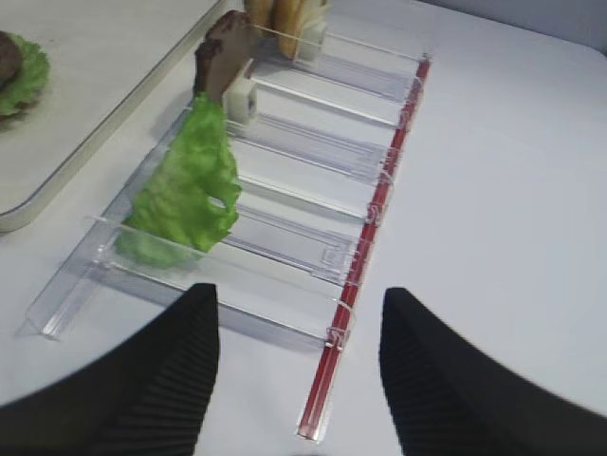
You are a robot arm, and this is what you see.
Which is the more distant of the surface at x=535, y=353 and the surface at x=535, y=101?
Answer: The surface at x=535, y=101.
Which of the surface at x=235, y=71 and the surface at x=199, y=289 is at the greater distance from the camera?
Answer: The surface at x=235, y=71.
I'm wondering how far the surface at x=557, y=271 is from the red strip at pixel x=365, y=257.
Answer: 5.8 in.
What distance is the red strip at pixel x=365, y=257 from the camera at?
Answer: 13.5 in.
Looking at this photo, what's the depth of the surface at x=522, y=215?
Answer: 15.1 in.
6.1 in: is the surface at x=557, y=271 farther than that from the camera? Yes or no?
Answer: Yes.
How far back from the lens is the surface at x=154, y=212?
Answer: 11.8 in.
